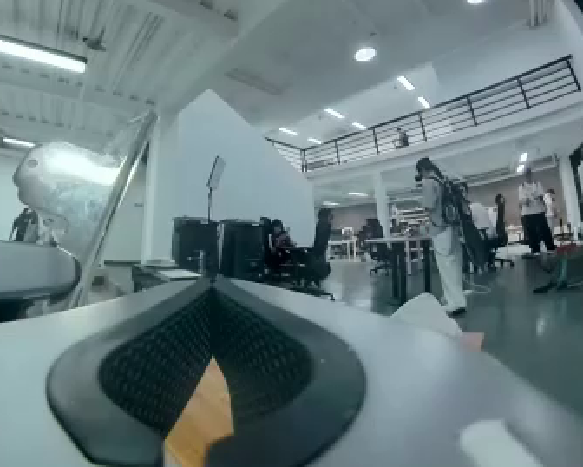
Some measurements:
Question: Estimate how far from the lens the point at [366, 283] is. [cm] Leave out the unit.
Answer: 448.2

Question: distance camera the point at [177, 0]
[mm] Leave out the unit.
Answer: 1219

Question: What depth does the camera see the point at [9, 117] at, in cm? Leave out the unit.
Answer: 236.5

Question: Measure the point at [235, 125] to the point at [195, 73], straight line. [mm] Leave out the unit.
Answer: 2025

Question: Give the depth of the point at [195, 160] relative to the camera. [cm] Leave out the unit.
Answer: 329.3

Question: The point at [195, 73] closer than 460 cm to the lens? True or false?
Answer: true

